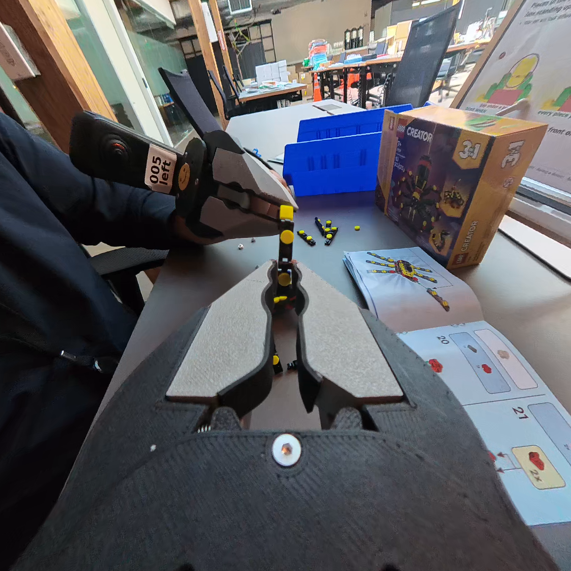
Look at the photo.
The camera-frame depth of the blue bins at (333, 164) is 0.438 m.
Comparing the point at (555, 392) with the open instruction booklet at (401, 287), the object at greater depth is the open instruction booklet at (401, 287).
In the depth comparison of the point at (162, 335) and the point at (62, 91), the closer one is the point at (162, 335).
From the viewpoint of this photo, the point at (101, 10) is 3.229 m away.
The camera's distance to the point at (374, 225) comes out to 0.380 m.
